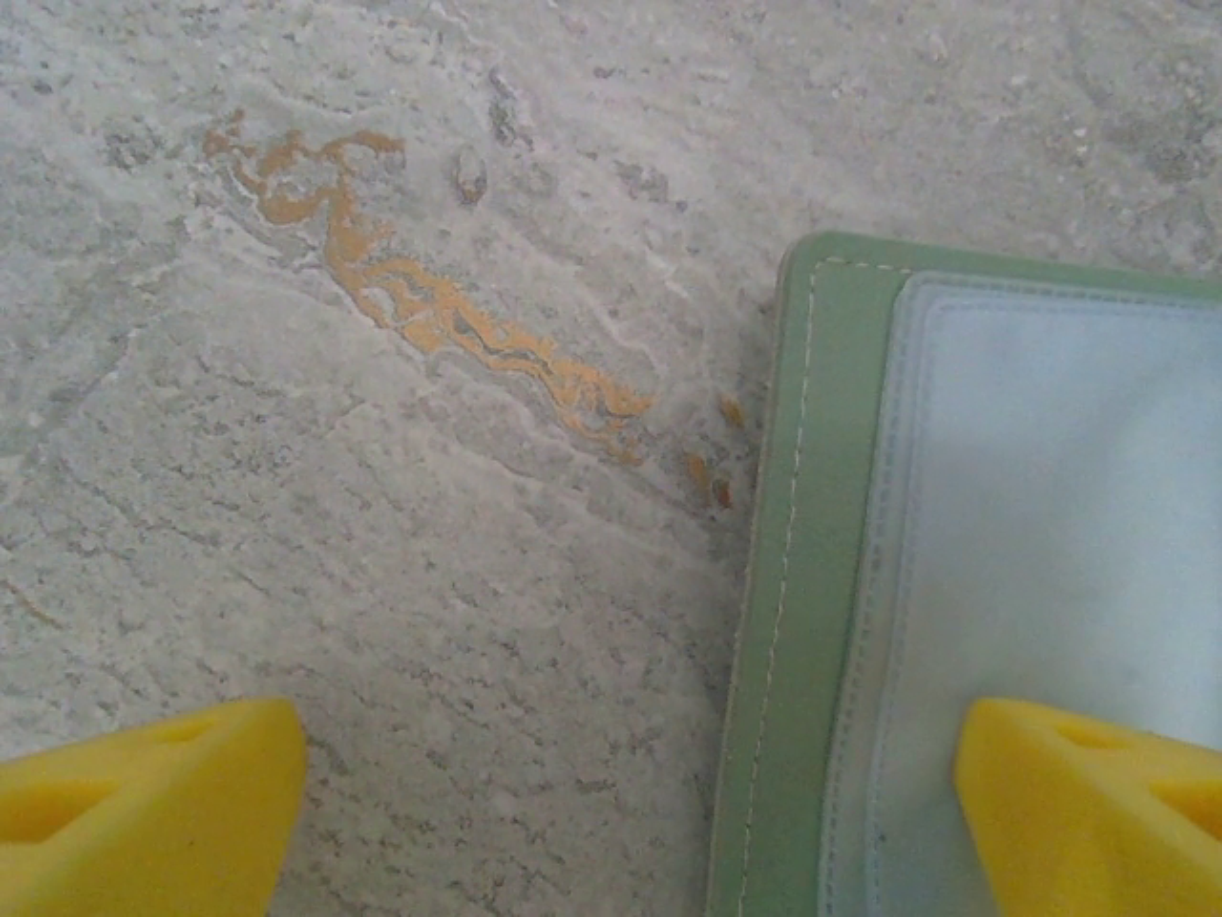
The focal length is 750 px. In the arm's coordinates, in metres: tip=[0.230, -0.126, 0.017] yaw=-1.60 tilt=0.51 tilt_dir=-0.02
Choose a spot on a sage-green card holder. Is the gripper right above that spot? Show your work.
Sage-green card holder: at (990, 497)
Spot straight below the gripper: (631, 728)
Gap right in the image ≈ 0.041 m
Gap up in the image ≈ 0.029 m
Image right, in the arm's axes = (cos(yaw), sin(yaw)) = (cos(-1.60), sin(-1.60)) = (-0.029, -1.000)
Image up, in the arm's axes = (-sin(yaw), cos(yaw)) = (1.000, -0.029)
Move = gap right * image right + gap up * image up = 0.041 * (-0.029, -1.000) + 0.029 * (1.000, -0.029) = (0.028, -0.042) m
New position = tip + move = (0.230, -0.126) + (0.028, -0.042) = (0.258, -0.168) m
Length of the move = sqrt(0.028^2 + (-0.042)^2) = 0.050 m
Lined up (within 0.02 m)? 0.050 >= 0.02, so no
